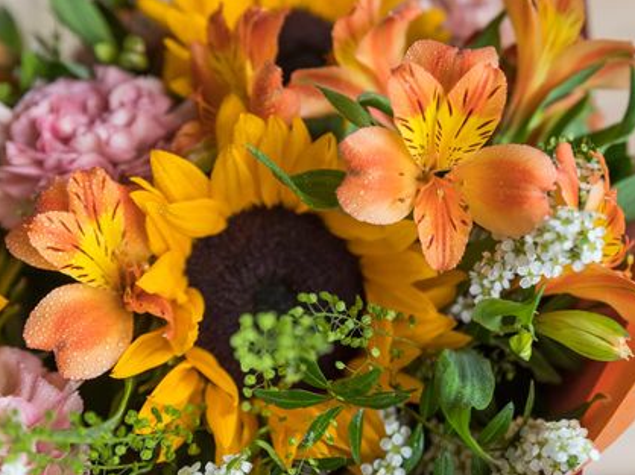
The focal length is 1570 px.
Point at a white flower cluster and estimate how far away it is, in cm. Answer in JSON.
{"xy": [535, 257], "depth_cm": 43.0}
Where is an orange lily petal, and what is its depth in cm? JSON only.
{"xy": [91, 231], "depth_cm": 45.1}
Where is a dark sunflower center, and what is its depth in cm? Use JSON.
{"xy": [266, 272], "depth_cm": 49.0}
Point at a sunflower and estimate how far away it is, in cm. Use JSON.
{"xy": [272, 269], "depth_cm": 49.1}
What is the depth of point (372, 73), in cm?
48.5
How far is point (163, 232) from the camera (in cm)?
46.8
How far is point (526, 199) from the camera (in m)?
0.426
